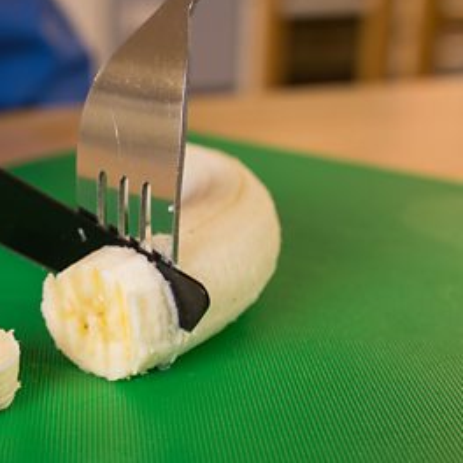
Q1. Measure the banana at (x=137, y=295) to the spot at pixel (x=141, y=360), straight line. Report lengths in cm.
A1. 1.5

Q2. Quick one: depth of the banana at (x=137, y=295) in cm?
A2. 35.2

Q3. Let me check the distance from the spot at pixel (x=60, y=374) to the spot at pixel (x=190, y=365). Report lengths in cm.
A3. 3.1

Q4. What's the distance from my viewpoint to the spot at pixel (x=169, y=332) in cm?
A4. 35.8

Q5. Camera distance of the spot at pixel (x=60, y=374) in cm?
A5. 36.3

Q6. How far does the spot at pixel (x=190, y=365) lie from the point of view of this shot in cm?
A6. 36.7

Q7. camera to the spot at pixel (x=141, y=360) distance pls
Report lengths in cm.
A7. 35.6

